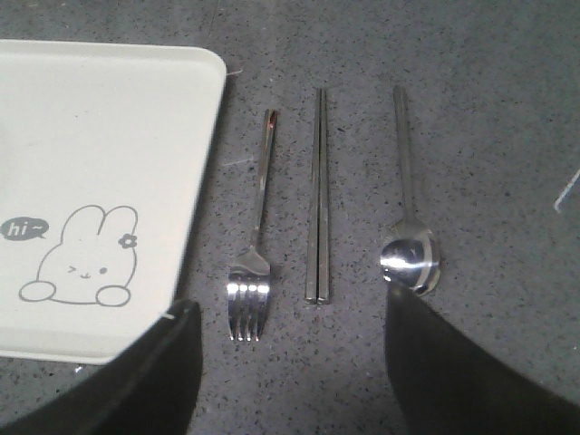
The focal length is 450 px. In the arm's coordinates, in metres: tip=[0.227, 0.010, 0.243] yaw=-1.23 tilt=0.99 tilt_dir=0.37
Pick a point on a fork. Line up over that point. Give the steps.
Fork: at (248, 278)
Going straight down, the gripper lands at: (311, 429)
Gap right in the picture: about -0.034 m
Gap up in the picture: about 0.082 m
Picture right, in the arm's axes = (cos(yaw), sin(yaw)) = (cos(-1.23), sin(-1.23)) = (0.334, -0.942)
Picture up, in the arm's axes = (-sin(yaw), cos(yaw)) = (0.942, 0.334)
Move = gap right * picture right + gap up * picture up = -0.034 * (0.334, -0.942) + 0.082 * (0.942, 0.334) = (0.066, 0.059) m
New position = tip + move = (0.227, 0.010) + (0.066, 0.059) = (0.293, 0.069) m
Distance to move = sqrt(0.066^2 + 0.059^2) = 0.089 m
Already lined up (within 0.02 m)? 0.089 >= 0.02, so no
